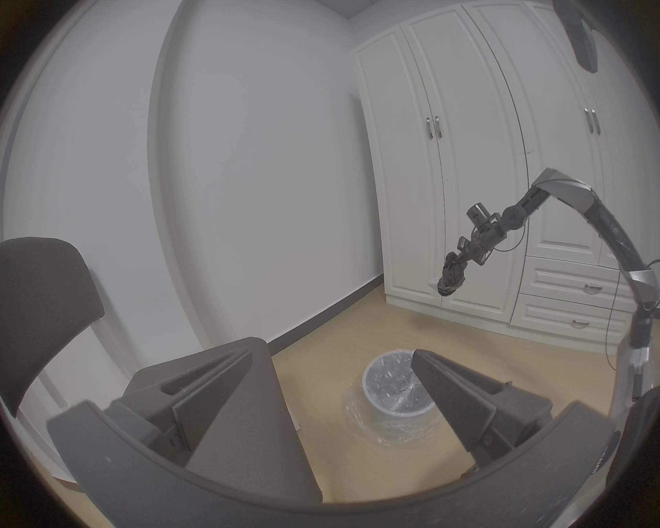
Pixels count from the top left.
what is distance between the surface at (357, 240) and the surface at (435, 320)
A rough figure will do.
The surface at (435, 320) lies at a distance from the surface at (357, 240) of about 74 cm.
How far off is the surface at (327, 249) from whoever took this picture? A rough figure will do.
From the lens, the surface at (327, 249) is about 108 cm away.
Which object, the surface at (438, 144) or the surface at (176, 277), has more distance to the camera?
Of the surface at (438, 144) and the surface at (176, 277), the more remote from the camera is the surface at (438, 144).
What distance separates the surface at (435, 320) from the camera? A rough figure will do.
Measured from the camera, the surface at (435, 320) is 96 cm away.
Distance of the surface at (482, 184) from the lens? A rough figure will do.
In camera coordinates, the surface at (482, 184) has a depth of 60 cm.
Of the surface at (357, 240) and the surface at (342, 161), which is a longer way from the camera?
Measured from the camera, the farther of the surface at (357, 240) and the surface at (342, 161) is the surface at (357, 240).
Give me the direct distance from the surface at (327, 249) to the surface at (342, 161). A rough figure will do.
The vector from the surface at (327, 249) to the surface at (342, 161) has a length of 58 cm.
